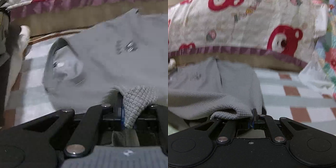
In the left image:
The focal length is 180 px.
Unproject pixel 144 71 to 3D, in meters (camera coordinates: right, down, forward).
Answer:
(0.152, -0.031, 0.433)

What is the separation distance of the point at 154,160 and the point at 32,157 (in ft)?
0.145

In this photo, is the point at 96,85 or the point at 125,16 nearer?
the point at 96,85

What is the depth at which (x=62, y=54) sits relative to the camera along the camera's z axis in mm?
539

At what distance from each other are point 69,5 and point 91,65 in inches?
10.37

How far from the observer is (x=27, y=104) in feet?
1.417

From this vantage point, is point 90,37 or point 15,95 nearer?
point 15,95

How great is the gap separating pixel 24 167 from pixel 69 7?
2.029ft

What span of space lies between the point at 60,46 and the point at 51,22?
0.511 ft

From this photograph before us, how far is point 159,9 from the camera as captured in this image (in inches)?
24.86

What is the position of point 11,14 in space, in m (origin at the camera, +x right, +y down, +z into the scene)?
(-0.281, -0.240, 0.592)

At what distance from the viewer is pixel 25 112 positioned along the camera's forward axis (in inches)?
16.35

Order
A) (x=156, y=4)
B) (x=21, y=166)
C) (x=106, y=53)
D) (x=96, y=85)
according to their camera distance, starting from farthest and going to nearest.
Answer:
1. (x=156, y=4)
2. (x=106, y=53)
3. (x=96, y=85)
4. (x=21, y=166)

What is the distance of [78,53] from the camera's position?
0.524 meters

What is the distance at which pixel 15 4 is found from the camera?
1.898 ft

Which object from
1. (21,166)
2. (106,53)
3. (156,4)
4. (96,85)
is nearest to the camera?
(21,166)

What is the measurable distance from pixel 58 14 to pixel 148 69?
396mm

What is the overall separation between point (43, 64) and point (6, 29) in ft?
0.518

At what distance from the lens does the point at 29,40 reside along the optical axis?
25.85 inches

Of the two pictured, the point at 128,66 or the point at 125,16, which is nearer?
the point at 128,66

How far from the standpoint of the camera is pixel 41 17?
24.92 inches

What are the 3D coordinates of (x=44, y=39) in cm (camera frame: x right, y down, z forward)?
(-15.1, -16.1, 65.0)

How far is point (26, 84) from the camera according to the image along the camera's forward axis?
488 millimetres
